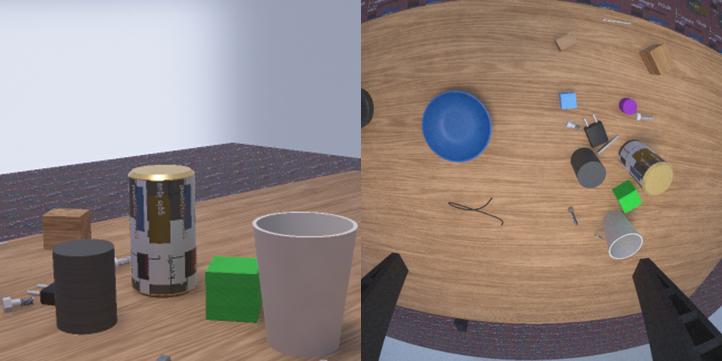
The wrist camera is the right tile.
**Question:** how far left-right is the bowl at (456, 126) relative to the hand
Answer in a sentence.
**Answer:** The side-to-side move that centers the gripper on the bowl at (456, 126) is 14.5 cm to the left.

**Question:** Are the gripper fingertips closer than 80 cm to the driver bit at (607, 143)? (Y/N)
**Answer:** Y.

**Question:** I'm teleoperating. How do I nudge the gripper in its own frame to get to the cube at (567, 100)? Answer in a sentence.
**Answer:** In the tool frame, the cube at (567, 100) is offset from the fingertips by 6.2 cm to the right, 3.4 cm up and 31.7 cm forward.

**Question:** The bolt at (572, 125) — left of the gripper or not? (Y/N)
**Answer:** N.

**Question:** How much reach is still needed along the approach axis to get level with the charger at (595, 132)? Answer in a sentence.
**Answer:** Measured along the approach axis, the fingertips are short of the charger at (595, 132) by 33.2 cm.

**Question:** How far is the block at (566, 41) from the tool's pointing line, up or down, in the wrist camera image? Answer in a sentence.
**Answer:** In the eye-in-hand camera, the up/down gap between the gripper's aim and the block at (566, 41) is 13.7 cm up.

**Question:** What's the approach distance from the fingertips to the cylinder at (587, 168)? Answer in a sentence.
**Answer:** The along-axis distance from the fingertips to the cylinder at (587, 168) works out to 27.7 cm.

